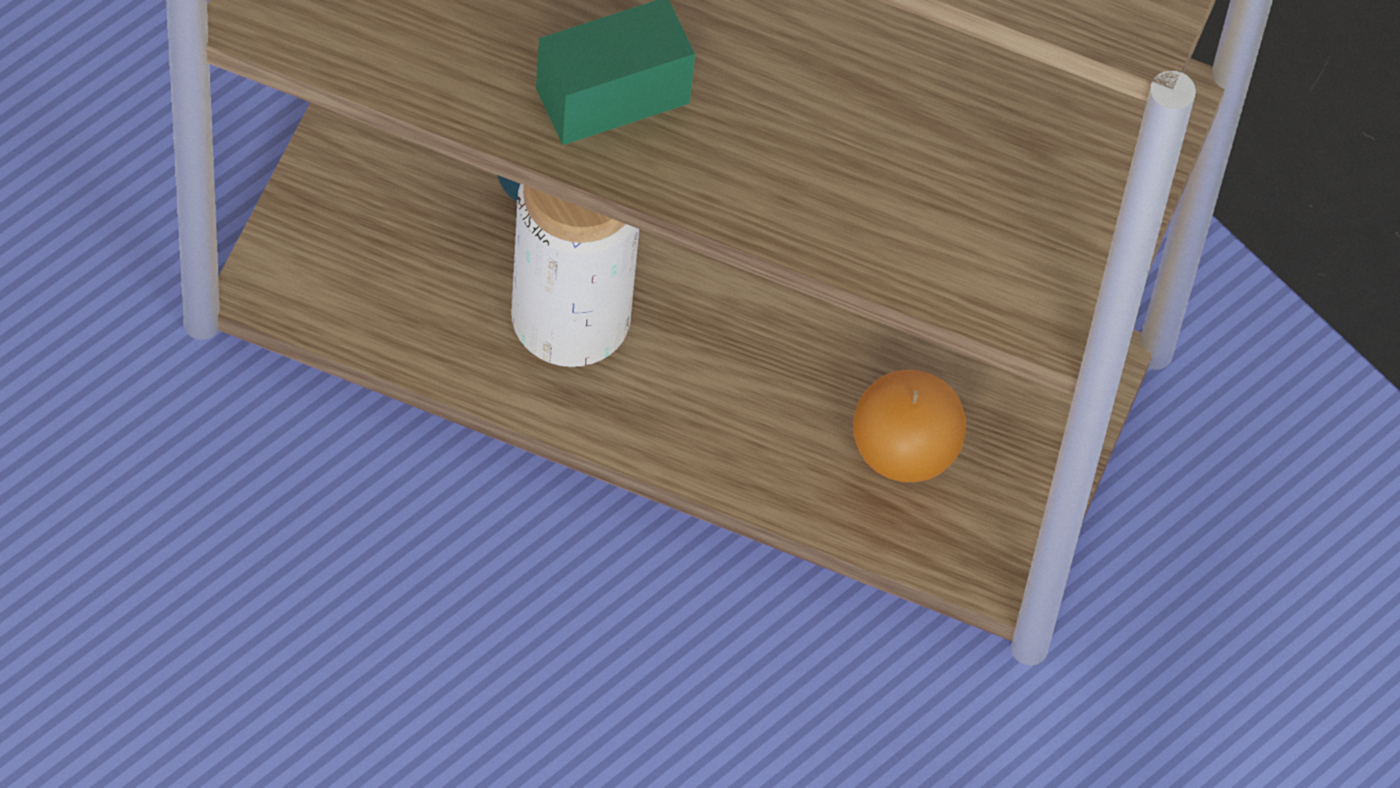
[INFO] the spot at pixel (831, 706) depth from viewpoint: 2.9 m
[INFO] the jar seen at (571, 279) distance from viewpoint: 2.9 m
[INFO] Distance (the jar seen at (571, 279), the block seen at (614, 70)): 0.2 m
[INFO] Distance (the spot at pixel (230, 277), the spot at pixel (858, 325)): 0.3 m
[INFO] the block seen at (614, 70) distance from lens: 2.7 m
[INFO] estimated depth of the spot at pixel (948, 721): 2.9 m
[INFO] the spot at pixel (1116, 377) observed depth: 2.6 m
